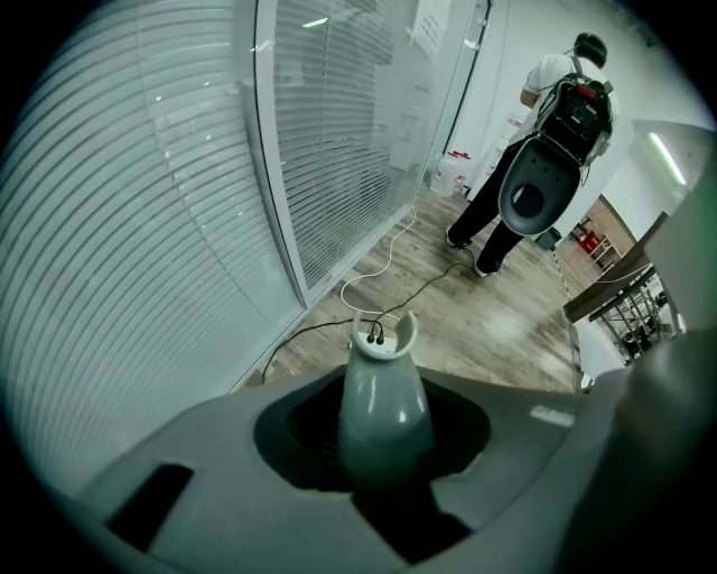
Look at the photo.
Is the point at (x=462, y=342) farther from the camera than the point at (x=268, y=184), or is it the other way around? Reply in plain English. Probably the point at (x=462, y=342).
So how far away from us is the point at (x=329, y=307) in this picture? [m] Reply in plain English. I'd estimate 0.873 m.
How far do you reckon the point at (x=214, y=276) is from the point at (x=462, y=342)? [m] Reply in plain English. About 1.099 m apart.
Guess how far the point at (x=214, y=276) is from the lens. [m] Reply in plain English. Depth: 0.340 m.
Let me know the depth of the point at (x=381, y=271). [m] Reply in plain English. 1.057 m.
